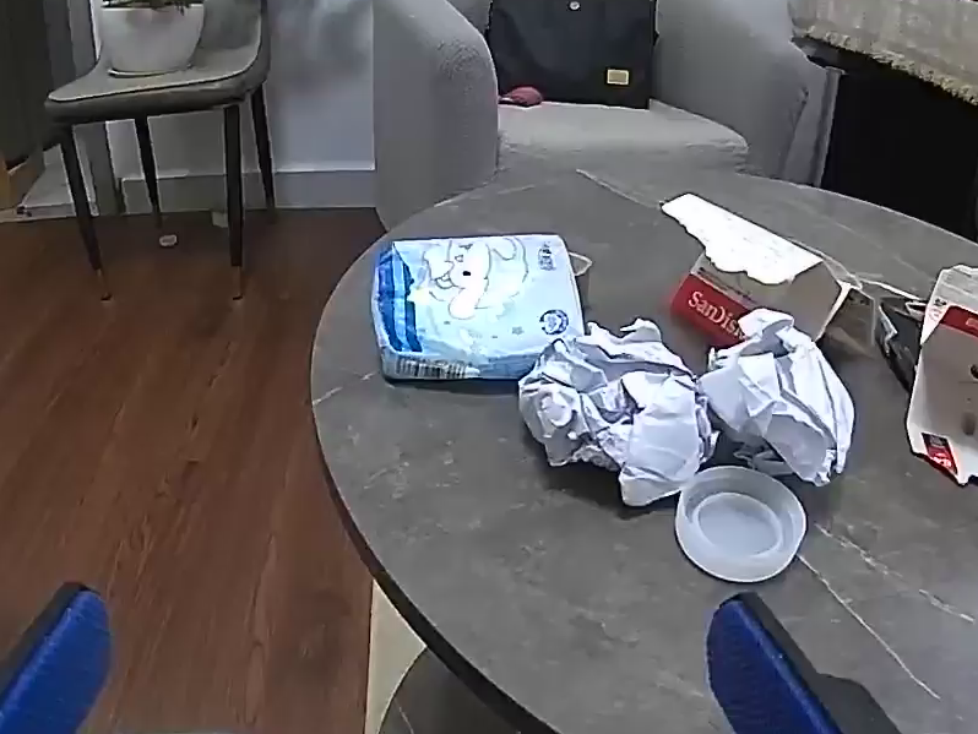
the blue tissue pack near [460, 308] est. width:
3in
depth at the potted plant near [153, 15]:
49in
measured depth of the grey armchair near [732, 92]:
47in
